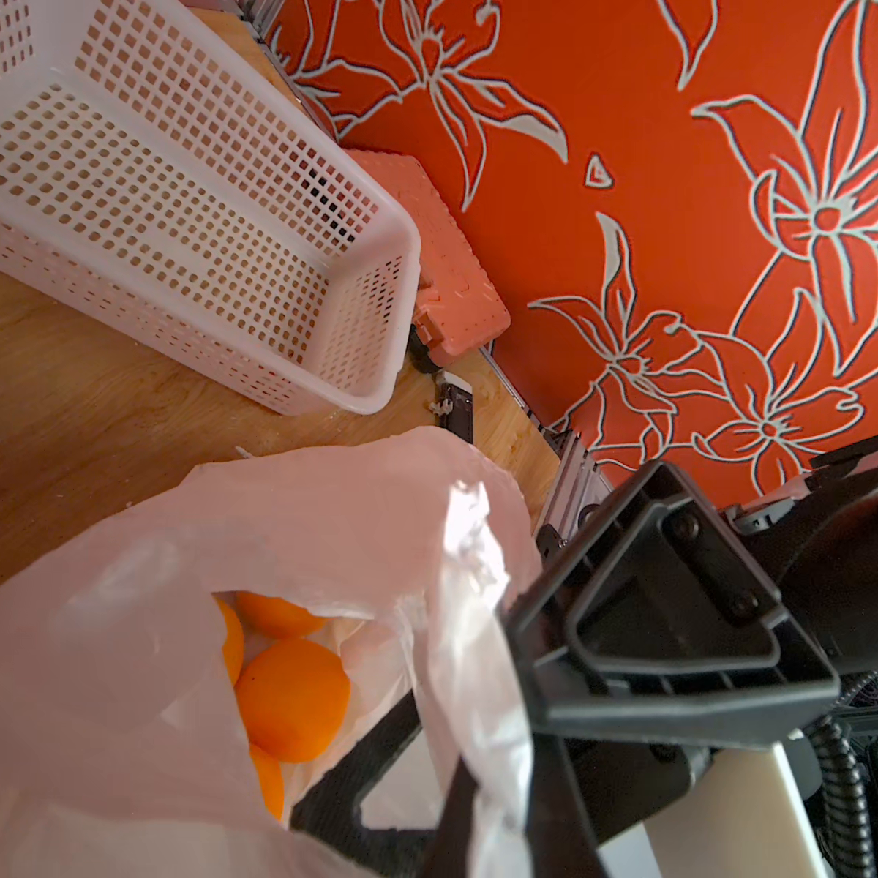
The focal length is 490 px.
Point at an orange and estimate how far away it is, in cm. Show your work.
Pixel: (293, 687)
Endpoints: (242, 674), (341, 723)
Size in pixels = sqrt((341 - 242)^2 + (723 - 674)^2) = 110 px
True size: about 7.2 cm
Depth = focal length * true size / size in pixels = 490 * 7.2 / 110 = 32.1 cm
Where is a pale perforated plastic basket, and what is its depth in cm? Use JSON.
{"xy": [73, 135], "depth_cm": 40.2}
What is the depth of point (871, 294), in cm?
62.0
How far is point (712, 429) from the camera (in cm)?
78.3
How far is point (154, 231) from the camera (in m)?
0.42
